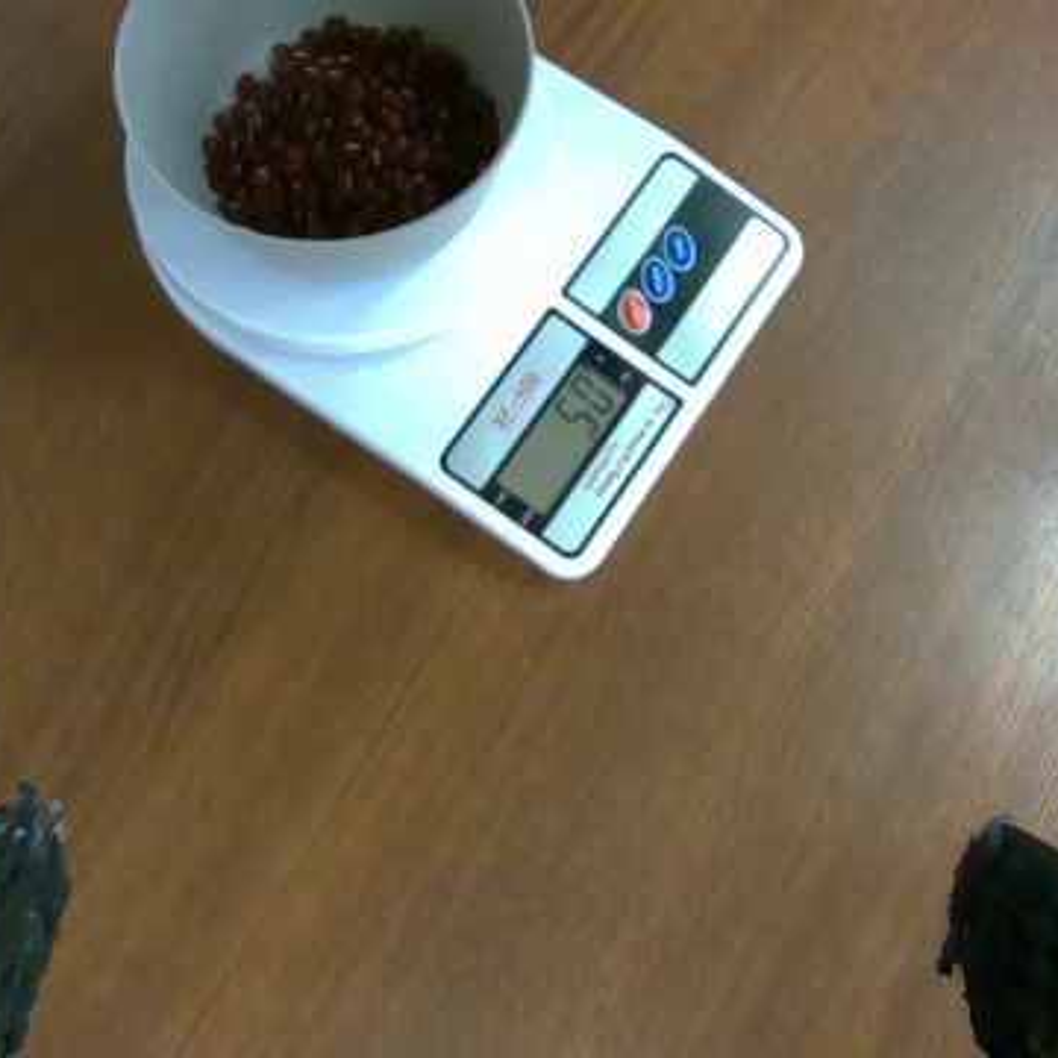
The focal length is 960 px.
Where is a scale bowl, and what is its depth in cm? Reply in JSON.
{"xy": [192, 42], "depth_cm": 29.7}
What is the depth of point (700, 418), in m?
0.340
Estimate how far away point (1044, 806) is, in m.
0.314
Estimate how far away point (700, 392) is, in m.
0.327
